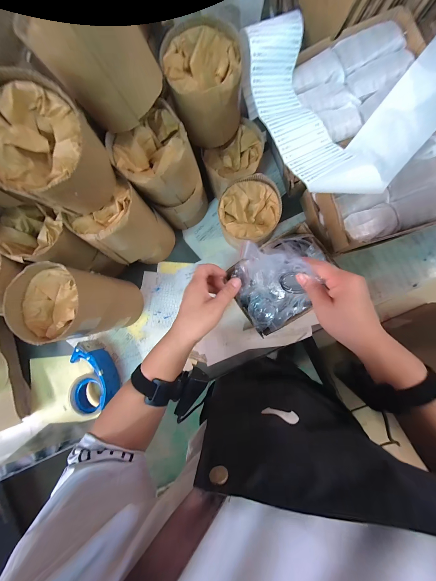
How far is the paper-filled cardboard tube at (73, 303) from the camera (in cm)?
43.6
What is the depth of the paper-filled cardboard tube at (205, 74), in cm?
36.7
